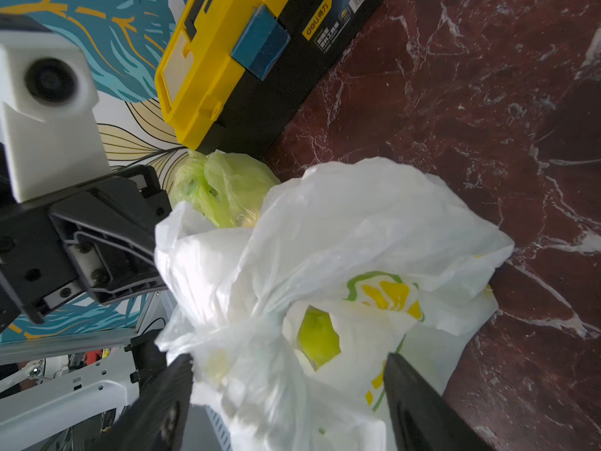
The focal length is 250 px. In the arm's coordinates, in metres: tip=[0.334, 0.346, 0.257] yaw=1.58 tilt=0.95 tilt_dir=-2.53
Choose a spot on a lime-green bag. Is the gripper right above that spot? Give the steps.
Lime-green bag: at (226, 183)
Spot straight below the gripper: (426, 323)
Gap right in the image: about -0.208 m
Gap up in the image: about 0.167 m
Image right, in the arm's axes = (cos(yaw), sin(yaw)) = (cos(1.58), sin(1.58)) = (-0.009, 1.000)
Image up, in the arm's axes = (-sin(yaw), cos(yaw)) = (-1.000, -0.009)
Move = gap right * image right + gap up * image up = -0.208 * (-0.009, 1.000) + 0.167 * (-1.000, -0.009) = (-0.165, -0.210) m
Target = tip + move = (0.334, 0.346) + (-0.165, -0.210) = (0.169, 0.136) m
Distance to move = sqrt((-0.165)^2 + (-0.210)^2) = 0.267 m
Lined up (within 0.02 m)? 0.267 >= 0.02, so no
